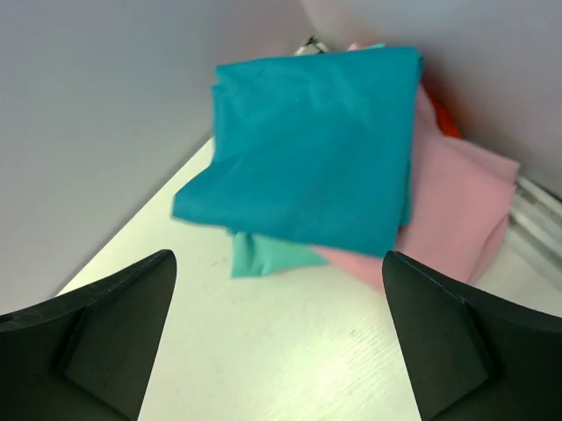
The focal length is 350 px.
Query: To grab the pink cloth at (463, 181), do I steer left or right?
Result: Right
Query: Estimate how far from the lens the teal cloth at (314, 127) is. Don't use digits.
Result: Thirteen inches
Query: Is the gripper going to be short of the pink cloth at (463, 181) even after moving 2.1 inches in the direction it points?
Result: Yes
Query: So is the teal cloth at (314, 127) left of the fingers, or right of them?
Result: Right
